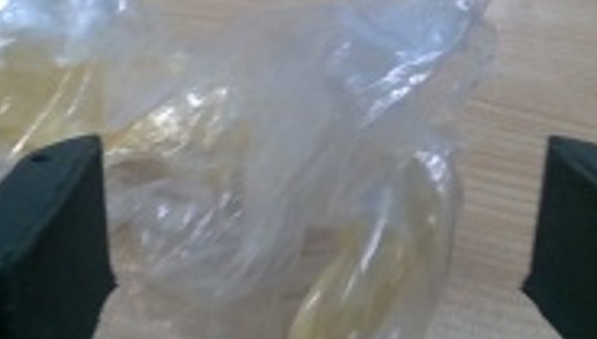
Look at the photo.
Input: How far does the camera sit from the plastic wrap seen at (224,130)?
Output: That's 175 millimetres.
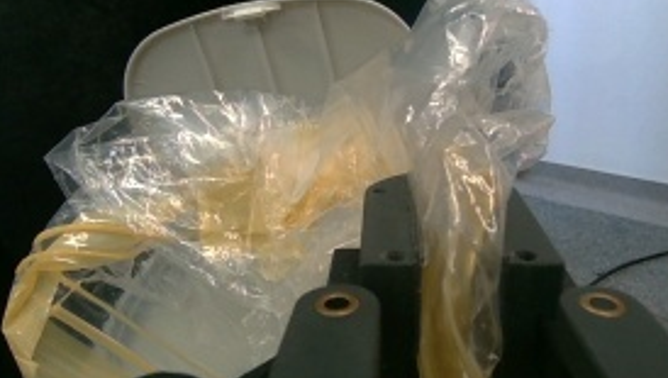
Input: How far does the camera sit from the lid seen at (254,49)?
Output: That's 286 millimetres.
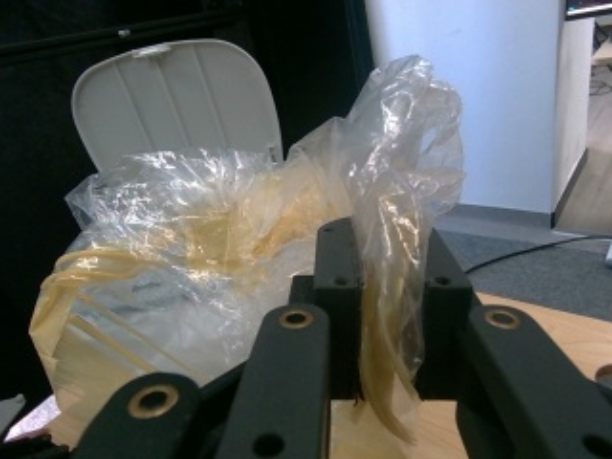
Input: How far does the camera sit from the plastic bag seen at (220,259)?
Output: That's 185 millimetres.
